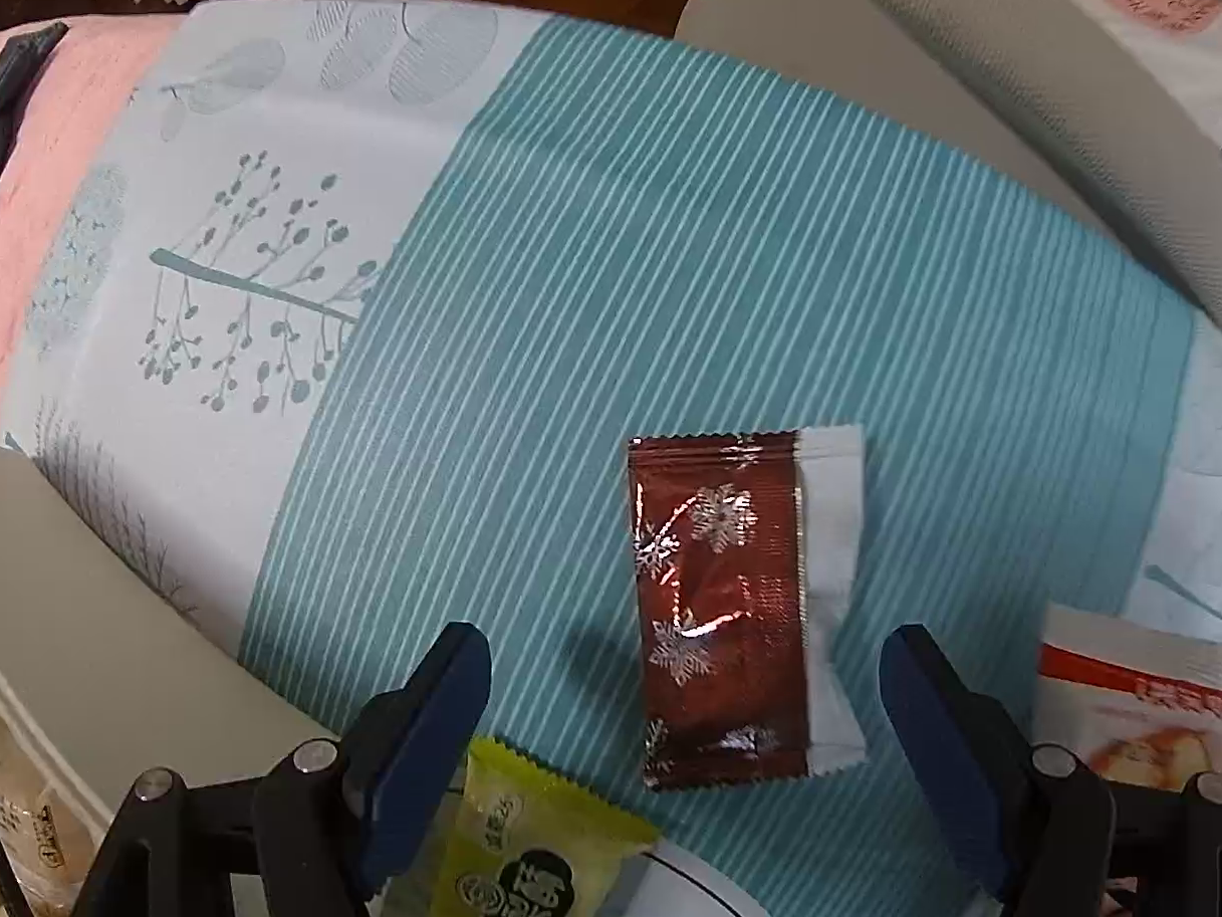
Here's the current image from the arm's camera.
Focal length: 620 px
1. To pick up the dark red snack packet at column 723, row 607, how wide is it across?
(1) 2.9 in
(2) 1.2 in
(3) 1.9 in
3
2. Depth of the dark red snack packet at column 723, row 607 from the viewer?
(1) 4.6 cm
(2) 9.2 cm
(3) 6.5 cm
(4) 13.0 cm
4
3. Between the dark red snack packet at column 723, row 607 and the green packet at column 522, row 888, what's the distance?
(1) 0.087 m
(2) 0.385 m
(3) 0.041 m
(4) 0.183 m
1
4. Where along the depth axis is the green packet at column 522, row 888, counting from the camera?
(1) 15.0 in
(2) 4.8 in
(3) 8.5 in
2
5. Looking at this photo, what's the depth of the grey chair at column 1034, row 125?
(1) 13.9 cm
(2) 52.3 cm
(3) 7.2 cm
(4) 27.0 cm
1
